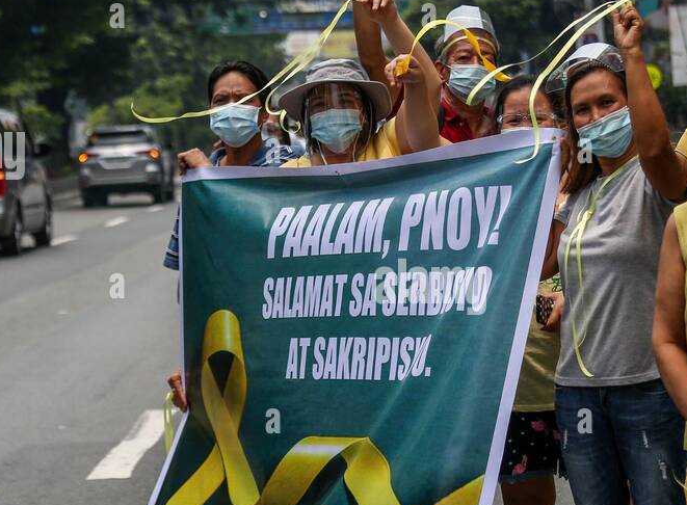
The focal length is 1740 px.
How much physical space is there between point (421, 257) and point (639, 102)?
1.04 meters

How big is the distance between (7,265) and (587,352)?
1689 cm

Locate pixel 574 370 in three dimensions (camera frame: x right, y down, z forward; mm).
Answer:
(660, 337, 4939)

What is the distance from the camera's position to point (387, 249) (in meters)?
5.43

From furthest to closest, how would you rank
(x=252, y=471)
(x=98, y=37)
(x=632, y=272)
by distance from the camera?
(x=98, y=37), (x=252, y=471), (x=632, y=272)

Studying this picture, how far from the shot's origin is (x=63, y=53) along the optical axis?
143ft

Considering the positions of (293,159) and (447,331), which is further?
(293,159)

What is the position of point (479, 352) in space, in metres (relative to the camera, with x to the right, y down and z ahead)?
(0.40, 0.29, 5.06)

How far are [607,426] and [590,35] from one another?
36.6ft

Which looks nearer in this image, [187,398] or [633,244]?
[633,244]

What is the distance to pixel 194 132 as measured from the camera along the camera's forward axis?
72.3m

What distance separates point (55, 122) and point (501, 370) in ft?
137

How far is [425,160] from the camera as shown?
17.7ft

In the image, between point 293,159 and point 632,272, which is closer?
point 632,272

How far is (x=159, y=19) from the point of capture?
5514cm

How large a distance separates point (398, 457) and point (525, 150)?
1.00m

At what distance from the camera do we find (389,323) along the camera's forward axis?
540 cm

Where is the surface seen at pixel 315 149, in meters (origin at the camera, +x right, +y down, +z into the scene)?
(-0.09, -0.35, 5.87)

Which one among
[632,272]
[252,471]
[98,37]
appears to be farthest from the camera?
[98,37]

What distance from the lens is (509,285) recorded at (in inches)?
198

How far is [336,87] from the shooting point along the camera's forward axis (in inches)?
226

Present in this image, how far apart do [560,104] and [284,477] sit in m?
1.49

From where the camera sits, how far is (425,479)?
5.11 m
